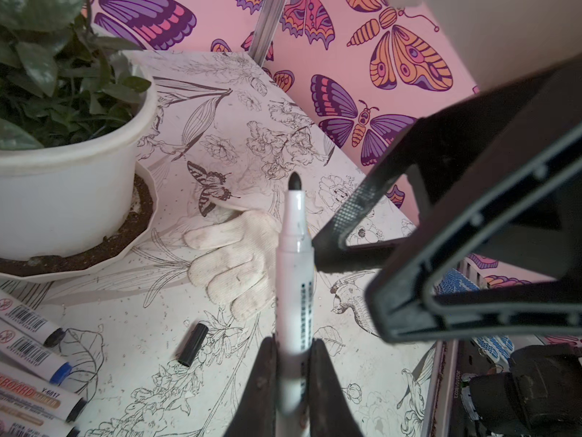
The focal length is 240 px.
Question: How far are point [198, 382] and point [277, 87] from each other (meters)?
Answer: about 0.595 m

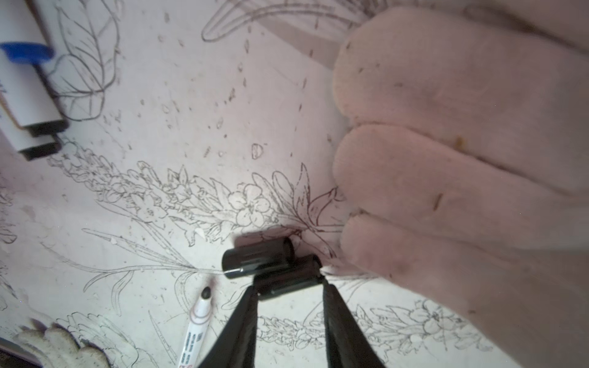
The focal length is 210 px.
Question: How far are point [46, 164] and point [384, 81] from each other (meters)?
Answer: about 0.181 m

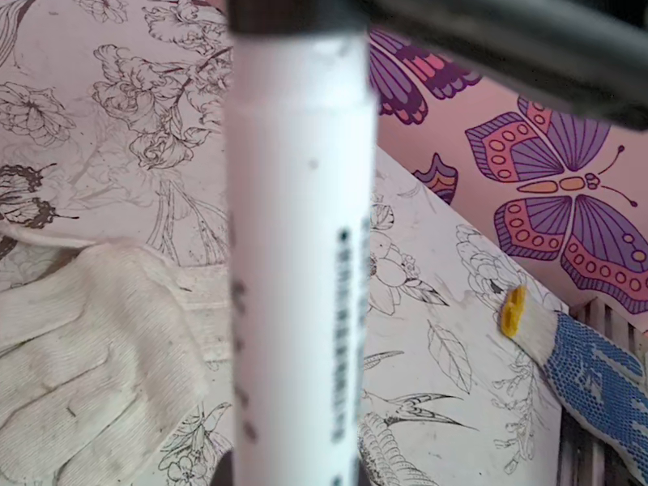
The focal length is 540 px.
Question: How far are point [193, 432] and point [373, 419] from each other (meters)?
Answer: about 0.127 m

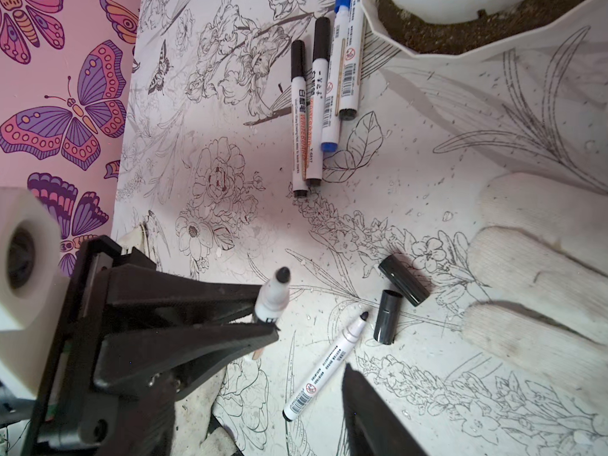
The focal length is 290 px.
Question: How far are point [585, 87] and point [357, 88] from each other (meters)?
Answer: about 0.125 m

